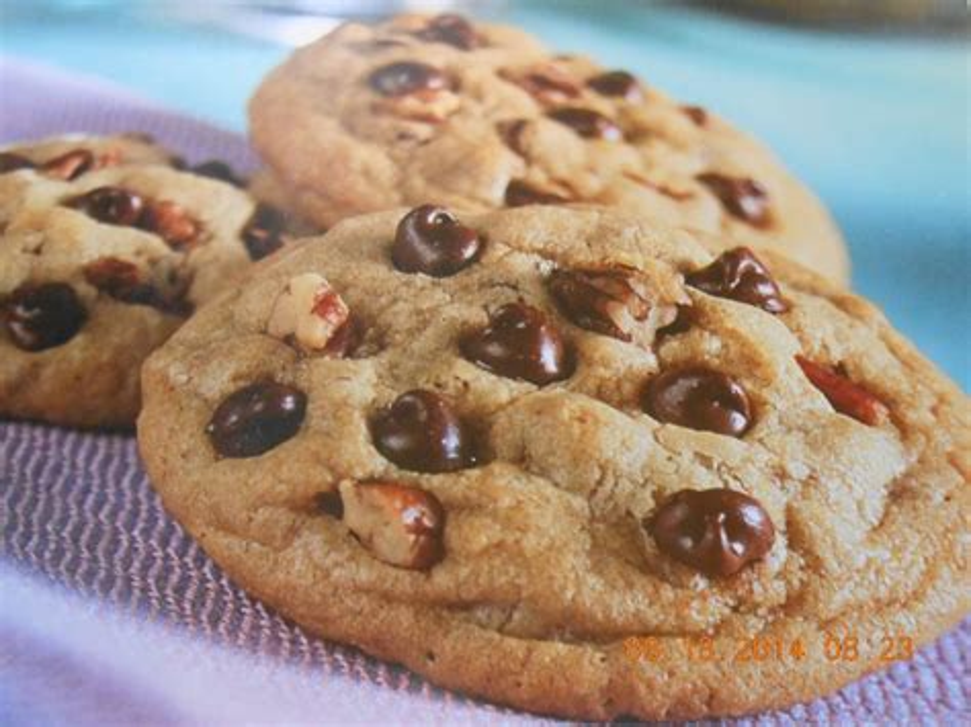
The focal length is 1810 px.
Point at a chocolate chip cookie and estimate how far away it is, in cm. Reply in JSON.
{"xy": [513, 138], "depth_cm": 20.8}
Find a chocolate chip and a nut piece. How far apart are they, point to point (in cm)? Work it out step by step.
Chocolate chip: at (713, 531), depth ≈ 15.0 cm
Nut piece: at (613, 304), depth ≈ 16.8 cm
Difference in the image plane ≈ 2.1 cm
Depth difference = 16.8 − 15.0 = 1.8 cm
Straight-line distance = √(difference in the image plane² + depth difference²) = √(2.1² + 1.8²) = 2.8 cm
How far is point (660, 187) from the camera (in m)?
0.21
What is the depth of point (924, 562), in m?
0.16
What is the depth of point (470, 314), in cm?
16.9
